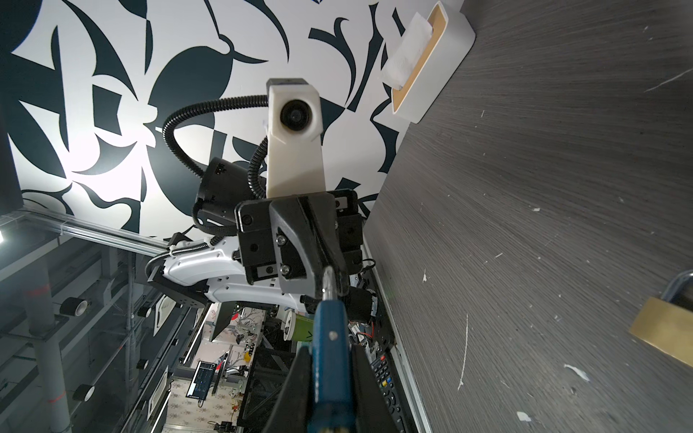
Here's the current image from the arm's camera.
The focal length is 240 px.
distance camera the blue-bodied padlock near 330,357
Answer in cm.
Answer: Roughly 7.5 cm from the viewpoint.
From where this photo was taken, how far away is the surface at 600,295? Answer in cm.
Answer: Looks like 18.3 cm.
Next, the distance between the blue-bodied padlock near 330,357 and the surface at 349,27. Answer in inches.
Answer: About 26.3 in apart.
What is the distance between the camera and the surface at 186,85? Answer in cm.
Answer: 58.2 cm, roughly.
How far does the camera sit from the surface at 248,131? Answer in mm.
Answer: Close to 635 mm.
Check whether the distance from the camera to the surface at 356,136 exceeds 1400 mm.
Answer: no
